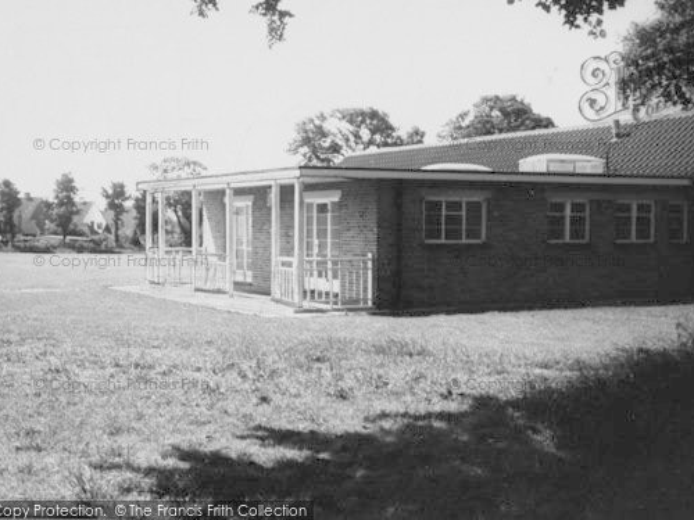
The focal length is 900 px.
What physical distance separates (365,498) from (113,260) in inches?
1824

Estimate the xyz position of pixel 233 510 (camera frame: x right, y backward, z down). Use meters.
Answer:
(-0.70, -5.62, 1.56)

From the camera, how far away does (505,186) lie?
20041 mm

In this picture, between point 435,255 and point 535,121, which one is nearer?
point 435,255

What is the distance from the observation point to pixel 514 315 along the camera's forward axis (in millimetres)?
17231

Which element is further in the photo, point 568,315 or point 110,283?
point 110,283

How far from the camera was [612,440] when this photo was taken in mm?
6949

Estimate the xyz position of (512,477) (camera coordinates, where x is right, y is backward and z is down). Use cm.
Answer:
(117, -638, 154)

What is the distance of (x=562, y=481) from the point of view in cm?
627

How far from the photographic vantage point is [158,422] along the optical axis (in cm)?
787

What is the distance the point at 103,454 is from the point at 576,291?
16.0m

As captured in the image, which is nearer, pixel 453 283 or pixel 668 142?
pixel 453 283

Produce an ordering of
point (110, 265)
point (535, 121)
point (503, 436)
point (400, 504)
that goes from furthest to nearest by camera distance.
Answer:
point (535, 121), point (110, 265), point (503, 436), point (400, 504)

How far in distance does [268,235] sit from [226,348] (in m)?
11.4

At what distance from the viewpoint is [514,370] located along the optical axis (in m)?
10.5

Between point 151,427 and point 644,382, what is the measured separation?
464cm

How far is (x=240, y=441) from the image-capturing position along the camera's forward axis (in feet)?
23.8

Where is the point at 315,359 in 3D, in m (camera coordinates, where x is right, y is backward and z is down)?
(-0.39, -11.21, 1.24)

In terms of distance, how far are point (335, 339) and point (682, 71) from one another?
5950 mm

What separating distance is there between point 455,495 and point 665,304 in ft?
50.5

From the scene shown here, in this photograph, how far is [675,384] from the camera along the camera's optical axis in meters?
8.47

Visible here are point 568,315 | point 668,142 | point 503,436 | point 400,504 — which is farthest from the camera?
point 668,142

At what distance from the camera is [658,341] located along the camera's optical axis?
12949 mm
